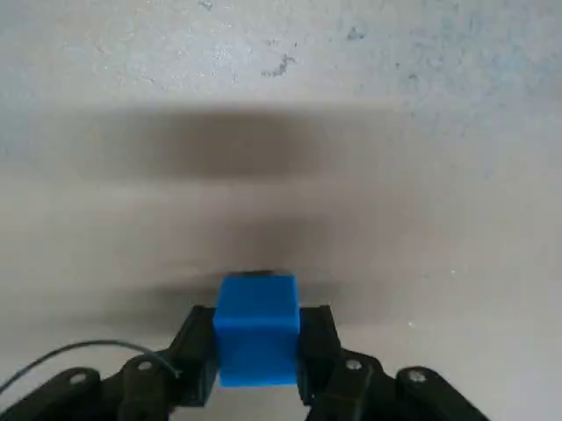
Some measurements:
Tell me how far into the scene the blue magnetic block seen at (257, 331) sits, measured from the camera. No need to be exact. About 13 centimetres from the camera.
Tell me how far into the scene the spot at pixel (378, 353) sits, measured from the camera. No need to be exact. About 20 centimetres from the camera.
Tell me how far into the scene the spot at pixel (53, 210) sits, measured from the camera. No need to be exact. About 15 centimetres from the camera.
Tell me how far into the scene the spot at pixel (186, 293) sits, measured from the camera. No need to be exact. About 17 centimetres from the camera.
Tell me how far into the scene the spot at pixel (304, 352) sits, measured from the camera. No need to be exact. About 11 centimetres from the camera.
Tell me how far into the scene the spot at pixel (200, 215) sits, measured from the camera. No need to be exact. About 16 centimetres from the camera.
